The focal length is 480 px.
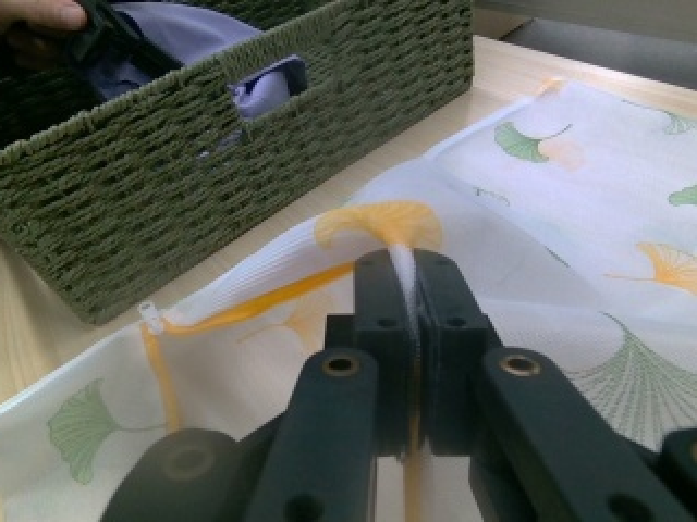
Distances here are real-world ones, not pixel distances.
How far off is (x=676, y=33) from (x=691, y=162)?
1.12m

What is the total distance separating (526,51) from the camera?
0.46 meters

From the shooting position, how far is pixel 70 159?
0.844 feet

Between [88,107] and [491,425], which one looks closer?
[491,425]

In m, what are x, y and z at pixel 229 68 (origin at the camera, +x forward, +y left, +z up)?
(0.287, 0.072, 0.117)

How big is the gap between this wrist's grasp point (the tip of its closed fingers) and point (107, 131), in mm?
221

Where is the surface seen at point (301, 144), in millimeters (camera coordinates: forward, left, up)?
(347, 34, 85)

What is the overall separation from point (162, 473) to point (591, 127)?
1.272 feet

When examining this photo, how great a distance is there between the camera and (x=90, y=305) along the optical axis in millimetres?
301

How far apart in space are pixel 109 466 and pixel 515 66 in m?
0.45

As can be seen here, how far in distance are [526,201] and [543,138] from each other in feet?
0.25

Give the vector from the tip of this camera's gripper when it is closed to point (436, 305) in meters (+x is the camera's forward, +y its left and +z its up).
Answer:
(-0.027, -0.005, -0.002)

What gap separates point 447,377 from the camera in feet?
0.26

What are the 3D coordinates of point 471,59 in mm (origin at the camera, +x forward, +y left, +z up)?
(414, -109, 178)

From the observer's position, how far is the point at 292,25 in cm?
30.1

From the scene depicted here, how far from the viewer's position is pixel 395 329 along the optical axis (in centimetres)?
7.9

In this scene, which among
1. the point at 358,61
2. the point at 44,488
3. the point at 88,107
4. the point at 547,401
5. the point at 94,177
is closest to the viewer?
the point at 547,401

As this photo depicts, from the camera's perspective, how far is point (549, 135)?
0.36 m

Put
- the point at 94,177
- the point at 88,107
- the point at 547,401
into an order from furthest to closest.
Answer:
1. the point at 88,107
2. the point at 94,177
3. the point at 547,401

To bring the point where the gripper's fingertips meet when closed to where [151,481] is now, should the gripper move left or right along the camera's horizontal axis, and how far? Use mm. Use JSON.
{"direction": "left", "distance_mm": 33}

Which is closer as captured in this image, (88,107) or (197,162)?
(197,162)

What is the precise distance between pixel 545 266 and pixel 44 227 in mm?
280

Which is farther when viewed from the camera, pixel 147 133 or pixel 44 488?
pixel 147 133

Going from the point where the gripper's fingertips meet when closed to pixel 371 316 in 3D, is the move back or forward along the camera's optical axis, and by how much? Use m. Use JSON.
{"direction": "back", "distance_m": 0.029}

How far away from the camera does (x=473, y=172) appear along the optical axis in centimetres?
34.6

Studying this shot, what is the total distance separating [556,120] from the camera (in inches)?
14.59

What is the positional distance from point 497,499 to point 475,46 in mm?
504
